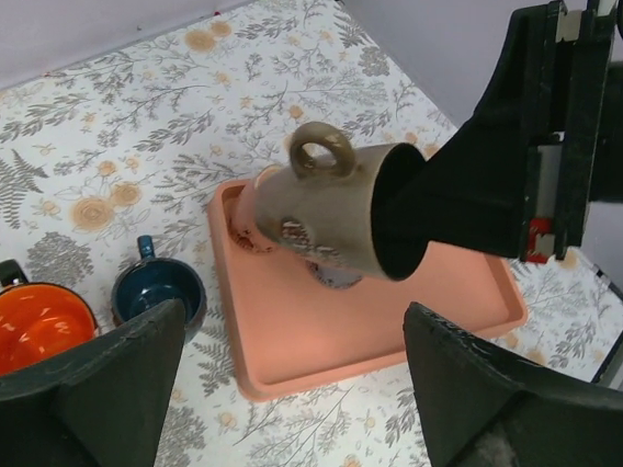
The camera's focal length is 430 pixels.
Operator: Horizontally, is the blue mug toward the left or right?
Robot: left
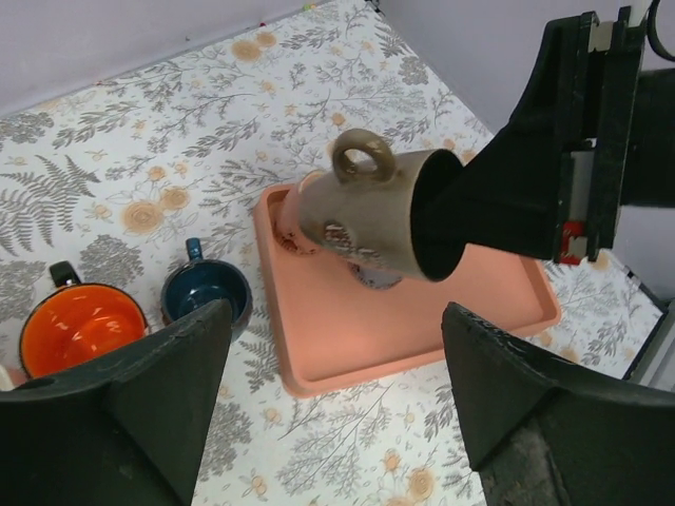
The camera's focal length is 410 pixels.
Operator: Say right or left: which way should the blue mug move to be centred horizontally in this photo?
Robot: right
